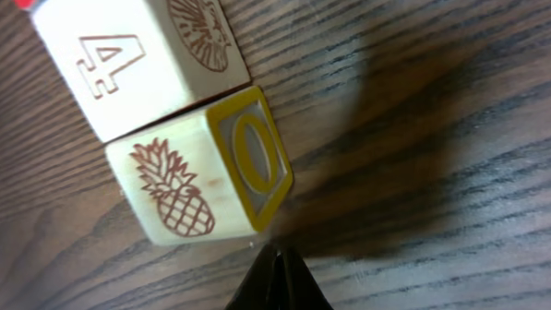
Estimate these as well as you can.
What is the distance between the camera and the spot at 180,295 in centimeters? Around 13.2 cm.
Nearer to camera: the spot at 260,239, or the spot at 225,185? The spot at 225,185.
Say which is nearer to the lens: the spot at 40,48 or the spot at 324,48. The spot at 324,48.
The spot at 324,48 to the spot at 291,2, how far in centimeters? Around 1.4 cm.
